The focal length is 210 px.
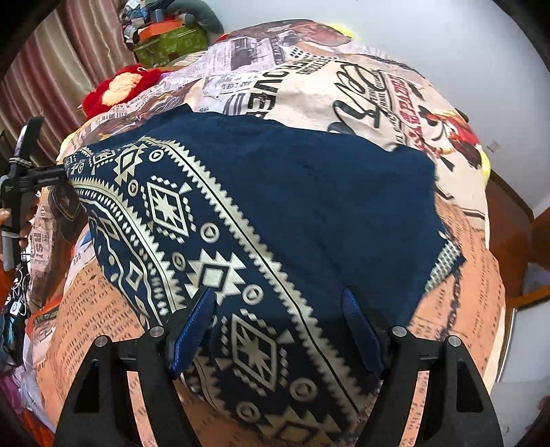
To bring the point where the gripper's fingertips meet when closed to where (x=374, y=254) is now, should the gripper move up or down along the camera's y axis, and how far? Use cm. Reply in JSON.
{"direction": "up", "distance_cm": 2.2}

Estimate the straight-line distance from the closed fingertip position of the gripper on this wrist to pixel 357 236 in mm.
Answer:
61

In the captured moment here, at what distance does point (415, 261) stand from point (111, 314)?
9.08 inches

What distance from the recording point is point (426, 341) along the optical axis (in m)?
0.063

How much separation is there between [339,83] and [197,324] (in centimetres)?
33.9

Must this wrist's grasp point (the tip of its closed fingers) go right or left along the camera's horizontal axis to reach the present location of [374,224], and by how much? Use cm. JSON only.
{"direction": "right", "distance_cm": 6.5}

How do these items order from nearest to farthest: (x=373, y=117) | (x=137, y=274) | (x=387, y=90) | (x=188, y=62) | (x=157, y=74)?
(x=137, y=274) → (x=373, y=117) → (x=387, y=90) → (x=157, y=74) → (x=188, y=62)

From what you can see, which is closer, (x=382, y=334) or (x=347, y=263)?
(x=382, y=334)

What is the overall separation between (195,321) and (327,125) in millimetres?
264

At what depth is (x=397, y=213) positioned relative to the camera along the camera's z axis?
138 mm

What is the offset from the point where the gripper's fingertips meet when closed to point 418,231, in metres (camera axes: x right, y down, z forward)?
(0.103, -0.036, 0.002)

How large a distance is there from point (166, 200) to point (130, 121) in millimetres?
353

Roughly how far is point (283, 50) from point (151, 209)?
21.08 inches

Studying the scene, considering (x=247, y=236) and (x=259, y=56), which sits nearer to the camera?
(x=247, y=236)

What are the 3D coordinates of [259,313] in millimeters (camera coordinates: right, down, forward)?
(-10, 44, 107)

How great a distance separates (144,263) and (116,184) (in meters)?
0.075

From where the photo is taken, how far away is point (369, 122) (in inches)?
8.98

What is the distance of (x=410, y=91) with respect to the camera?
28.6 centimetres

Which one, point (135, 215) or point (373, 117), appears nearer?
point (135, 215)

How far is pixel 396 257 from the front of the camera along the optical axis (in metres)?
0.125

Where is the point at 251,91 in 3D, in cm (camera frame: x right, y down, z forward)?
(-4.0, -21.2, 26.7)

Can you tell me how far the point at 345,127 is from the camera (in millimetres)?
239

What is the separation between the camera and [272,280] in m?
0.117

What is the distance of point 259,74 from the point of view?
26.9cm

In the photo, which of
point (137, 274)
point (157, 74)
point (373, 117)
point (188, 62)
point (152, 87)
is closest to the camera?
point (137, 274)

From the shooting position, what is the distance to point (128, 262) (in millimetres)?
126

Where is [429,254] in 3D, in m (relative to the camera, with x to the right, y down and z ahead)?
(0.110, 0.017, 0.124)
